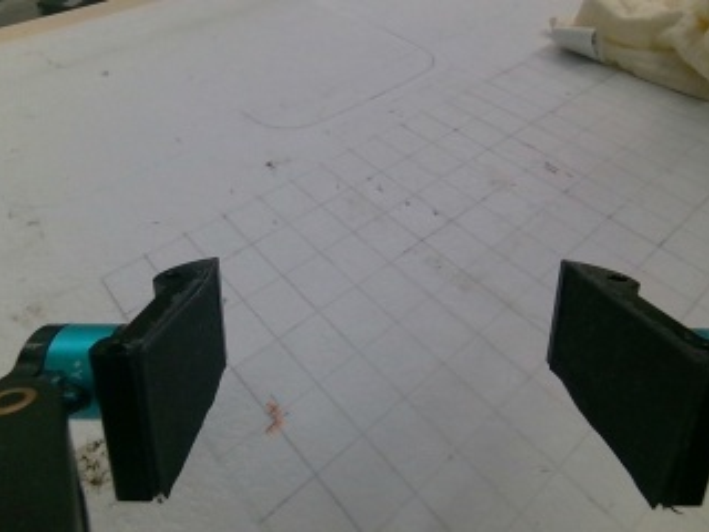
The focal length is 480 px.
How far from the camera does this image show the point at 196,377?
3.38 inches

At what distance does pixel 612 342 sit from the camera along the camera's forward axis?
8.6cm

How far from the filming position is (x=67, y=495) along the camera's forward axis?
0.158 ft

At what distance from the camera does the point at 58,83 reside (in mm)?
305

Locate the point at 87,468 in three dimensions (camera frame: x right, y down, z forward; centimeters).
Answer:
(-8.3, 6.3, 14.7)

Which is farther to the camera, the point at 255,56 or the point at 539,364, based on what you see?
the point at 255,56

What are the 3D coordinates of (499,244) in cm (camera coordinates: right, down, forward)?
(6.5, -0.9, 21.8)

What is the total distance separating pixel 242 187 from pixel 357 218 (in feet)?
0.201

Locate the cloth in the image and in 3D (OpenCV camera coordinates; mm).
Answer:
(692, 43), at (201, -132, 289)

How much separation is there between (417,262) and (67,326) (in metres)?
0.150

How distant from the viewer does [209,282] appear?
93 mm

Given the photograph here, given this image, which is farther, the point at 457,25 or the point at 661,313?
the point at 457,25

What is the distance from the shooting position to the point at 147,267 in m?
0.203

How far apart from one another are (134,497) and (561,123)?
29.0 centimetres

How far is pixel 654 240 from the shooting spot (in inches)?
8.76

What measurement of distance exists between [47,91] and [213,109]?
11.2 centimetres

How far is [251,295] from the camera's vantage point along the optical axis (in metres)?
0.195

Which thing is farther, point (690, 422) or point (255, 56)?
point (255, 56)
